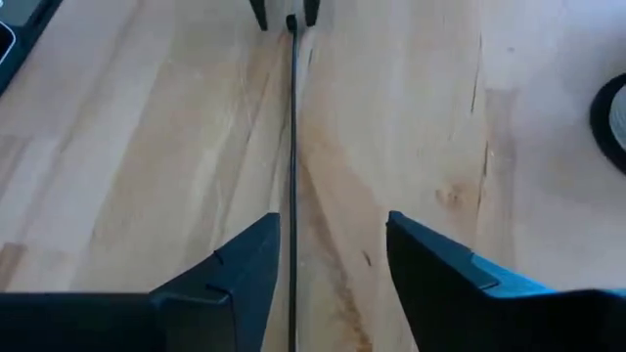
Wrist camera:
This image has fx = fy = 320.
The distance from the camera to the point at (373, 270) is 0.13 m.
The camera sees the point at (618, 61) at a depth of 0.15 m.
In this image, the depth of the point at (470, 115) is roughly 0.14 m.
